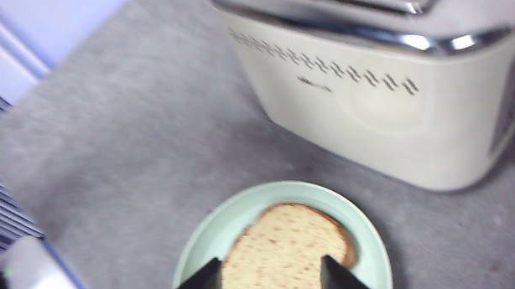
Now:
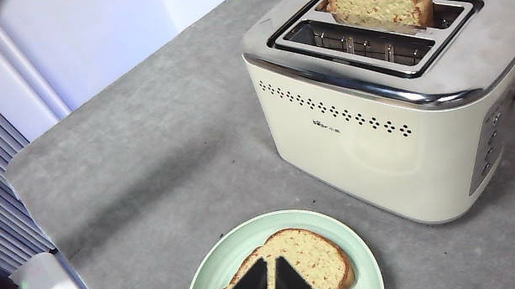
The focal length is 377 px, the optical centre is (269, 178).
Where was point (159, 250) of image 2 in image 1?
[144, 230]
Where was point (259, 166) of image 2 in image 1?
[247, 129]
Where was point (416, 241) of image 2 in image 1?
[426, 210]
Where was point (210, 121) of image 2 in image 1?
[191, 78]
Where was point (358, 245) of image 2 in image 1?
[359, 220]
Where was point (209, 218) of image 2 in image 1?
[194, 192]
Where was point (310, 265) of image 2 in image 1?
[307, 245]
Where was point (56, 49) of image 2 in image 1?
[29, 5]
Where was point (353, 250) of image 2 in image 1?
[354, 225]
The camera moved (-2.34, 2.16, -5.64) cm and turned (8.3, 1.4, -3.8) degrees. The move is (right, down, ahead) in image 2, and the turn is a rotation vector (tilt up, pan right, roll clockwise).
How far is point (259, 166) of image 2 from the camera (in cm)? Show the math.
In image 1: (247, 129)
Lens distortion: small
Without the rotation = (247, 129) rotated by (-8.3, -1.4, 3.8) degrees = (239, 182)
Parallax in x = 239 - 259 = -20 px
Pixels from centre = 239 - 269 = -30 px
Depth = (focal length × move right - pixels from centre × move ahead) / parallax = (377 × (-2.34) - (-30) × (-5.64)) / (-20) = (-882.18 - 169.2) / (-20) = -1051.38 / (-20) = 52.6 cm
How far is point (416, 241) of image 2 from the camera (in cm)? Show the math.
In image 1: (426, 210)
Lens distortion: small
Without the rotation = (426, 210) rotated by (-8.3, -1.4, 3.8) degrees = (415, 276)
Parallax in y = 276 - 241 = 35 px
Pixels from centre = 276 - 178 = 98 px
Depth = (focal length × move down - pixels from centre × move ahead) / parallax = (377 × 2.16 - 98 × (-5.64)) / 35 = (814.32 - (-552.72)) / 35 = 1367.04 / 35 = 39.1 cm
